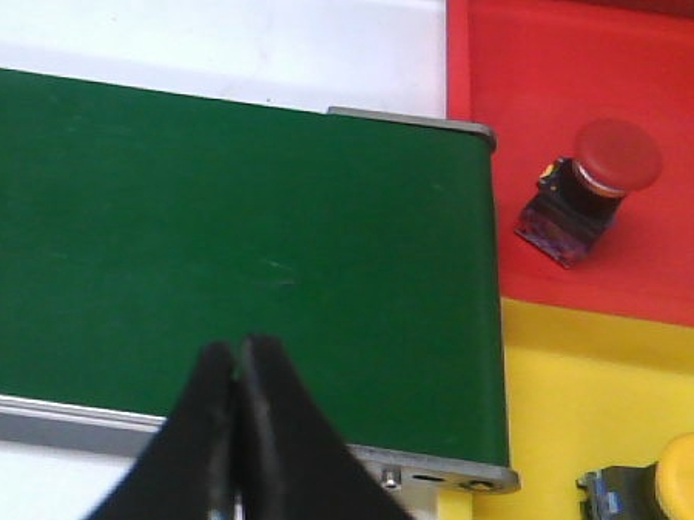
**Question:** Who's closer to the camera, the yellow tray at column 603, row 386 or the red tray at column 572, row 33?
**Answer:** yellow tray

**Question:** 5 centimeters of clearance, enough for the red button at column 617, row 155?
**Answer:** yes

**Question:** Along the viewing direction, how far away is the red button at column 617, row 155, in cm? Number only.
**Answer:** 33.9

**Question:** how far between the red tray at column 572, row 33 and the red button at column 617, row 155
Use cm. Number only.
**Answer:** 17.2

